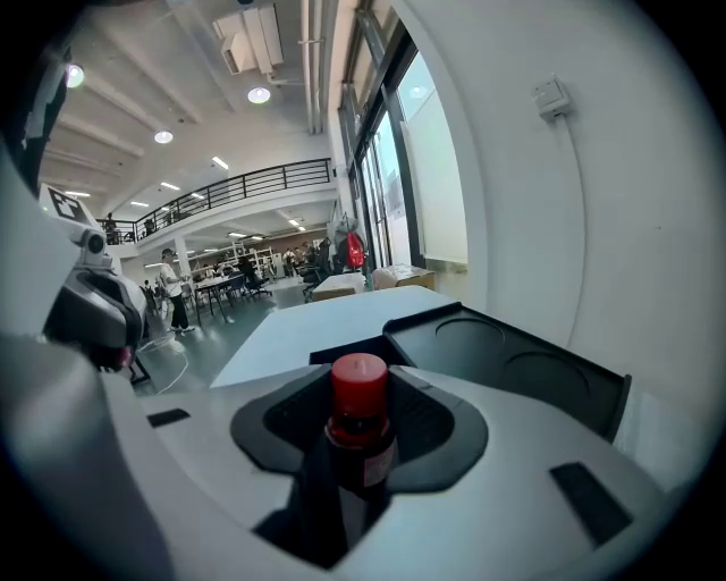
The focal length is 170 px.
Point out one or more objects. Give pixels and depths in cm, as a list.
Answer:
- bottle (357, 423): 8.3 cm
- black box (511, 361): 12.6 cm

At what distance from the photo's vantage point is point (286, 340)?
0.385 m

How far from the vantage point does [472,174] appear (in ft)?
1.470

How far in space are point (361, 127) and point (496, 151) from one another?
256.3 centimetres

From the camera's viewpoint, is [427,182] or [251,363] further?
[427,182]

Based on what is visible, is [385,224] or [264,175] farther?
[264,175]

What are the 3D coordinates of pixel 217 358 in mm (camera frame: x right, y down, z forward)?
(-1874, 920, 1713)

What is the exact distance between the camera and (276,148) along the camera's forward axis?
3.796 metres

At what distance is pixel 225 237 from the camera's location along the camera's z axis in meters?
4.513

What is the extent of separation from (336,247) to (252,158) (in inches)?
156.32

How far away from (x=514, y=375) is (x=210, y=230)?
6554 mm

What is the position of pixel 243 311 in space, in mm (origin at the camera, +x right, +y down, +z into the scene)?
(-2615, 547, 3278)

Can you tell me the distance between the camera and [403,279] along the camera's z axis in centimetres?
103.5

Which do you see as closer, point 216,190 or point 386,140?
point 386,140

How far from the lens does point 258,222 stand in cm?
456.9

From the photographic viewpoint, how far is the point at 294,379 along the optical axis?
7.3 centimetres

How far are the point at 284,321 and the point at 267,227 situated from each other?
5370mm

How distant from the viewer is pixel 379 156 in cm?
196.3
